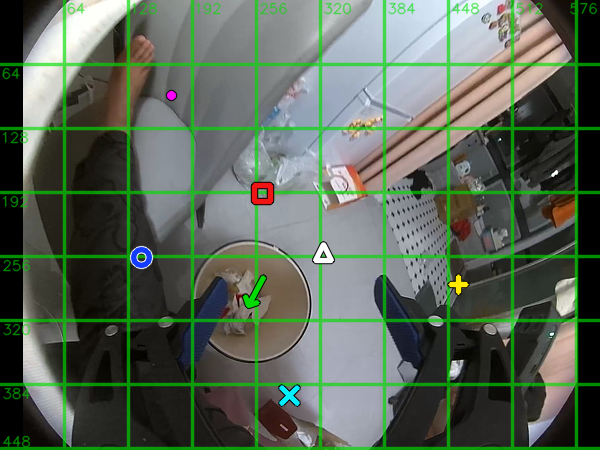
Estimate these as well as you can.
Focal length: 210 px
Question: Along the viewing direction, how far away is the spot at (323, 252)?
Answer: 1015 mm.

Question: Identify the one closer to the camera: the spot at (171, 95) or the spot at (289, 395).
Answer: The spot at (171, 95).

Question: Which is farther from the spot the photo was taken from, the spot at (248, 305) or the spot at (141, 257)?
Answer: The spot at (248, 305).

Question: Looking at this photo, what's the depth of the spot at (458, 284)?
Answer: 1787 mm.

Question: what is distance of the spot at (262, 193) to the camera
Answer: 933 mm.

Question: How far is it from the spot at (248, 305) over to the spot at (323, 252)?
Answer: 530 mm.

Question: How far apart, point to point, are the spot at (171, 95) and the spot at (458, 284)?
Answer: 2676 mm.

